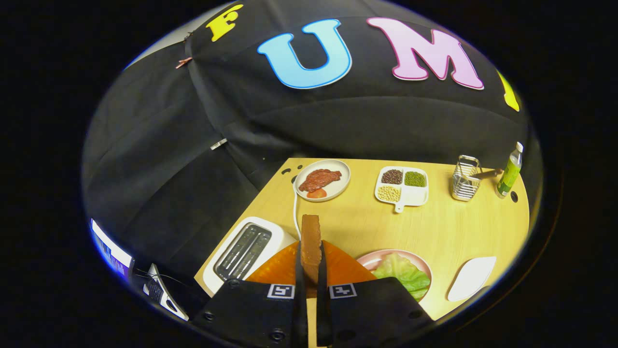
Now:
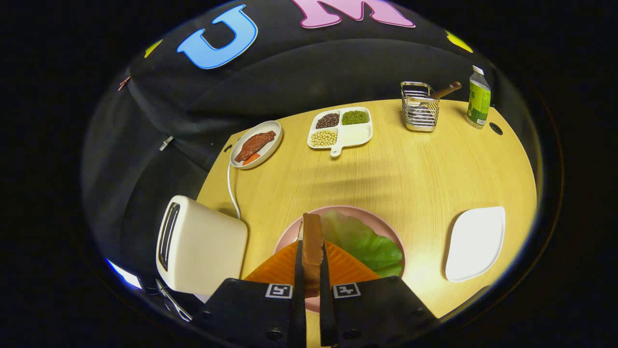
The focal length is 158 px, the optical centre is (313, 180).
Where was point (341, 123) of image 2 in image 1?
[404, 183]
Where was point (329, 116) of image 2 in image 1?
[393, 172]
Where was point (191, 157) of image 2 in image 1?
[240, 165]
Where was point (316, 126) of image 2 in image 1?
[382, 180]
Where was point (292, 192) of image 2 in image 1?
[358, 233]
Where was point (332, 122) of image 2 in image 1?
[396, 179]
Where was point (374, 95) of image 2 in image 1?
[430, 155]
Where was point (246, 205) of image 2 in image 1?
hidden
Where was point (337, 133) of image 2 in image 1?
[400, 192]
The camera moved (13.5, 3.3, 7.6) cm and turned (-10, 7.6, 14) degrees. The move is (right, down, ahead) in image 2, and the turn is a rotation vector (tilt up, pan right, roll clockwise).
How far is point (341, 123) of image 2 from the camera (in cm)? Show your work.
In image 1: (404, 183)
Lens distortion: too large to triangulate
Estimated depth: about 38.9 cm
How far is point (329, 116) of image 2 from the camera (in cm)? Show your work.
In image 1: (393, 172)
Lens distortion: too large to triangulate
Estimated depth: about 43.4 cm
